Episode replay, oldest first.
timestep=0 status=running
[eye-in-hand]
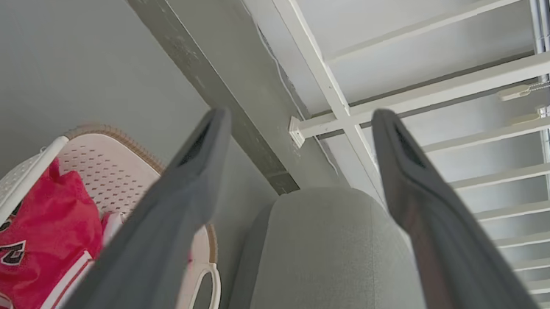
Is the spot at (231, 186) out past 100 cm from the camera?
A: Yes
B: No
B
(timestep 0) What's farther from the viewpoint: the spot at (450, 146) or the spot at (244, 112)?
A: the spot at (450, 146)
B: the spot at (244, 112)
A
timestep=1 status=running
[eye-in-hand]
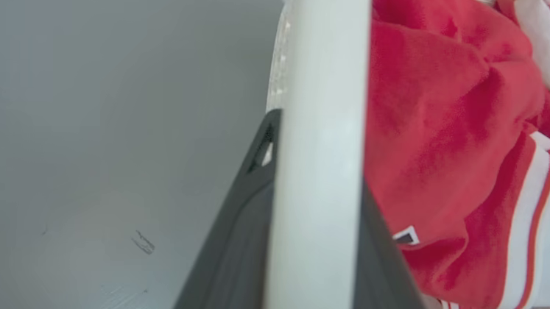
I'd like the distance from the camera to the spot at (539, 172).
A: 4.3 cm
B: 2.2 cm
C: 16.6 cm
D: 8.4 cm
C
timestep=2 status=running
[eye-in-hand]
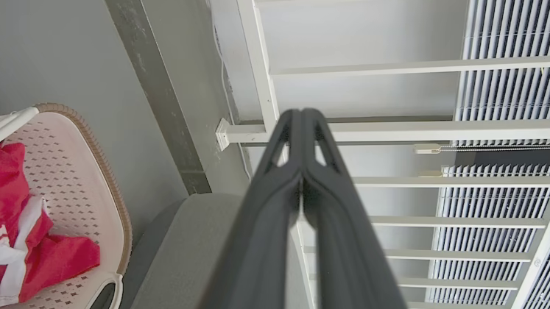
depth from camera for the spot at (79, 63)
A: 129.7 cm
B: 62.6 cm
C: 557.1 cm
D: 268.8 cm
B
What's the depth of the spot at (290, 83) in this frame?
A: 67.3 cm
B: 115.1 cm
B
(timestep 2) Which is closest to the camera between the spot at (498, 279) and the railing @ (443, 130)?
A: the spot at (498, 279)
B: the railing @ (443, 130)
B
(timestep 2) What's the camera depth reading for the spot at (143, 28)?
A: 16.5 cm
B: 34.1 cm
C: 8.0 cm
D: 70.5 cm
D
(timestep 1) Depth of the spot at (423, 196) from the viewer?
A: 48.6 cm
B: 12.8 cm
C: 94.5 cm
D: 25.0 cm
B
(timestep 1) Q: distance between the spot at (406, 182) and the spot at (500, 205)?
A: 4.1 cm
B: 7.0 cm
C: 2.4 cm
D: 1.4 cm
B
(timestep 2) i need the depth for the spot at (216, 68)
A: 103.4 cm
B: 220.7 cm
A
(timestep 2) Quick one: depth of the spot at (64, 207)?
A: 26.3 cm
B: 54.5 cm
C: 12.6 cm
B
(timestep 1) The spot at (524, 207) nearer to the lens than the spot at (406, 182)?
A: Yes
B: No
B
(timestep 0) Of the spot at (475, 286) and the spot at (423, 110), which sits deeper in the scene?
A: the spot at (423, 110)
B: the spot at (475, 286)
A
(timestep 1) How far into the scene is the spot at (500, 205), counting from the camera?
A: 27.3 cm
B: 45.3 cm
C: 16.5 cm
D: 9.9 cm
C
